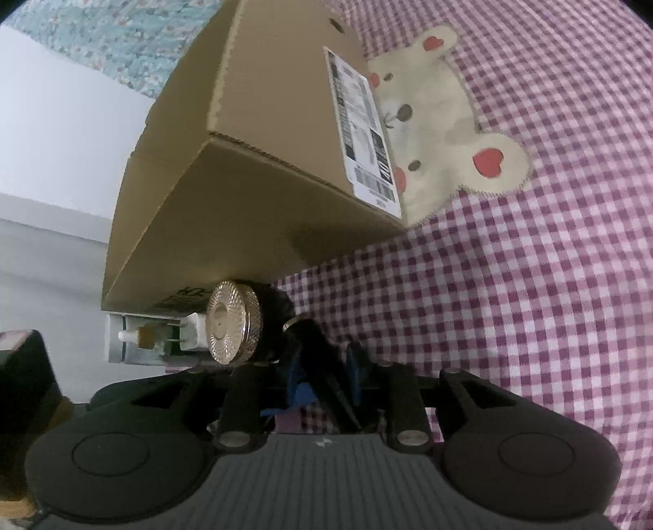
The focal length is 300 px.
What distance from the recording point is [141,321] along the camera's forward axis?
24.7 centimetres

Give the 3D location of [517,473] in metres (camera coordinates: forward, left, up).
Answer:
(0.041, -0.037, -0.037)

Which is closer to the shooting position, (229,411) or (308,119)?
(229,411)

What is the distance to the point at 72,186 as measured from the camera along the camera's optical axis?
0.617 metres

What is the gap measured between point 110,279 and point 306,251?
24.6 cm

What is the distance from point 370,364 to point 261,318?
0.089 meters

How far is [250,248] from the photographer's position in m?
0.152

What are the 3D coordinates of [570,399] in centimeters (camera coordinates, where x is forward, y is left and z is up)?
(8.3, -9.5, -4.7)

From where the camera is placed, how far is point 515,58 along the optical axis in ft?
0.356

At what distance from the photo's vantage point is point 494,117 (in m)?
0.119

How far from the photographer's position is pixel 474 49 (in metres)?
0.126

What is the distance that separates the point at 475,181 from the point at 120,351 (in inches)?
11.74

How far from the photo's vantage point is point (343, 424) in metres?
0.126

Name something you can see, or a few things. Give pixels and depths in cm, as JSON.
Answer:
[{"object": "disc", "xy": [232, 322], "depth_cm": 17.7}, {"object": "checked cloth", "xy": [551, 285], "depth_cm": 9.7}, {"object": "black tube", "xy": [322, 367], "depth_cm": 13.5}]

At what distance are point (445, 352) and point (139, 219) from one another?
13.63 inches

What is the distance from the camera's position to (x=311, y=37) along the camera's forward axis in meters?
0.133

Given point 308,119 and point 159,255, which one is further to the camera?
point 159,255

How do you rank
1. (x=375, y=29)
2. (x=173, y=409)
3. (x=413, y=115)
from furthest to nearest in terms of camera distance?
(x=375, y=29)
(x=413, y=115)
(x=173, y=409)
